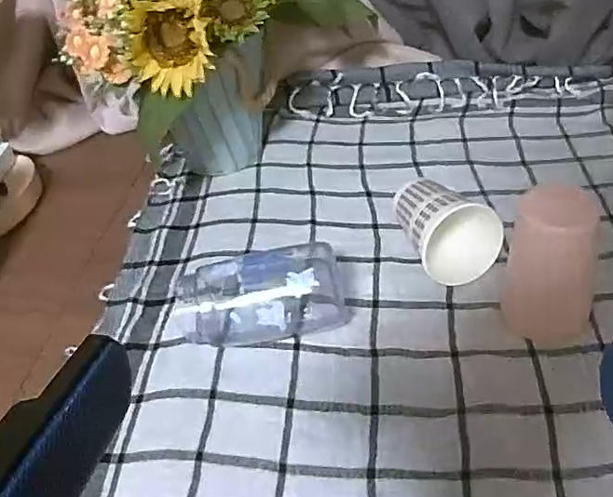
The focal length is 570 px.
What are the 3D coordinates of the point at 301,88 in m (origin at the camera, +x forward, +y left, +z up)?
(0.715, 0.008, 0.204)

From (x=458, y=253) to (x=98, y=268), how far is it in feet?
1.153

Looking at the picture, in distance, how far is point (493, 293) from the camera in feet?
1.479

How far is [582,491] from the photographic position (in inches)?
12.01

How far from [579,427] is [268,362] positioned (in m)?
0.232

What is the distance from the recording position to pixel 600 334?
1.300 feet

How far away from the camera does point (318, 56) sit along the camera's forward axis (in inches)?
27.85

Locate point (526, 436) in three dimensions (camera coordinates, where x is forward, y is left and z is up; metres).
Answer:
(0.346, -0.142, -0.129)

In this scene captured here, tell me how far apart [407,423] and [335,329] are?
4.10 inches

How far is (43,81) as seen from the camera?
0.784 meters

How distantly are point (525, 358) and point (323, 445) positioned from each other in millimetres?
159

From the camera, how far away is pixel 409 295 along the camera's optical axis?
0.466m

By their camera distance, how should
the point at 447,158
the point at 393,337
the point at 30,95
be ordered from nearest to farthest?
the point at 393,337, the point at 447,158, the point at 30,95

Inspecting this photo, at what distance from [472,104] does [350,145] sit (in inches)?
6.79

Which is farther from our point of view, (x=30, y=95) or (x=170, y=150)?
(x=30, y=95)

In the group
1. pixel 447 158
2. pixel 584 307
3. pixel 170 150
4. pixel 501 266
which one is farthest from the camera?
pixel 170 150

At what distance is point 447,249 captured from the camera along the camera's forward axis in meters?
0.456

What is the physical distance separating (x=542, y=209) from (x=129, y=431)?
1.100 ft

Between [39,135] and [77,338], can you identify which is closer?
[77,338]

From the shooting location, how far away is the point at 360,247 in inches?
20.46

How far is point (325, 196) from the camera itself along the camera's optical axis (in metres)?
0.589

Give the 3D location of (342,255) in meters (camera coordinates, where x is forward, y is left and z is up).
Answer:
(0.516, -0.032, -0.006)

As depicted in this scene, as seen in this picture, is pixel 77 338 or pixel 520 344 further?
pixel 77 338
